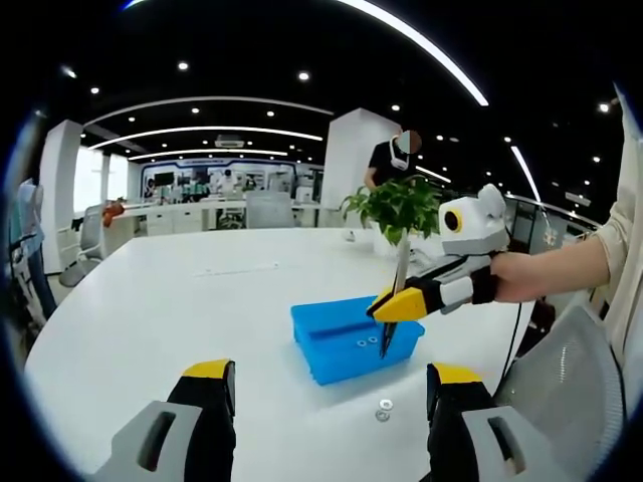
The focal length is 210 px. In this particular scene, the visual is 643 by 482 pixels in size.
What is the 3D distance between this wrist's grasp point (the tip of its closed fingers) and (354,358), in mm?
125

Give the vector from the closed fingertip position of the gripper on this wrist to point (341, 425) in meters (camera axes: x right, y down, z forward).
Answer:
(0.004, 0.112, 0.058)

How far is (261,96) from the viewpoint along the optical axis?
2520 millimetres

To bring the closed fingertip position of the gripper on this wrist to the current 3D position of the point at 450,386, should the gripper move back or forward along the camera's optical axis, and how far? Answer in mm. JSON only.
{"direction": "back", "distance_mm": 44}

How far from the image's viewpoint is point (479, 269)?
170 mm

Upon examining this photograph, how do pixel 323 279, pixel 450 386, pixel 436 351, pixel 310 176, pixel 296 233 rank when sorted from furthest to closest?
pixel 310 176
pixel 296 233
pixel 323 279
pixel 436 351
pixel 450 386

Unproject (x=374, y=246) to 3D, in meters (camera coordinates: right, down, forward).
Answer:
(0.168, -0.063, 0.869)

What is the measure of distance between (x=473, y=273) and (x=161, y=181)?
5380 millimetres

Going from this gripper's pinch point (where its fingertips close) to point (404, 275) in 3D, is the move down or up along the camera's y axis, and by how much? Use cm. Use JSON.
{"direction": "up", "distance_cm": 4.5}

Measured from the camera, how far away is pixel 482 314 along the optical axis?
416mm

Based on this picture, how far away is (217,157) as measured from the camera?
4.111 metres

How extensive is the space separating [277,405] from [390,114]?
12.501ft

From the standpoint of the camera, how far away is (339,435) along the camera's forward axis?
6.32 inches

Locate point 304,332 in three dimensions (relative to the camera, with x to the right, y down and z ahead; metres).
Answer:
(-0.035, 0.087, 0.249)

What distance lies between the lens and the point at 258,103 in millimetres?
2838

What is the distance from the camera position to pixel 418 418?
7.05 inches

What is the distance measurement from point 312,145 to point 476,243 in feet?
17.407

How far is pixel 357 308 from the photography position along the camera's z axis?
344 millimetres

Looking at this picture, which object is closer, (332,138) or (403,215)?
(403,215)

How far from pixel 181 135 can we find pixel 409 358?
5658mm

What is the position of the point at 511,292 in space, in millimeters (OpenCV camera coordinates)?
(205, 36, 179)

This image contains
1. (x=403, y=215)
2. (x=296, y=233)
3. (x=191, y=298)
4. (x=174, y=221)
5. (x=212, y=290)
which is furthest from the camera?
(x=174, y=221)

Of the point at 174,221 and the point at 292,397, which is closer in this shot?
the point at 292,397

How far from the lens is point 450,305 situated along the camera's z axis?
175 mm

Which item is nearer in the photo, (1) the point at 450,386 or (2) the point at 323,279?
(1) the point at 450,386

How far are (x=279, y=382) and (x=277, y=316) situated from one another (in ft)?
0.485

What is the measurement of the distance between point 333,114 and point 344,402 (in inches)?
158.83
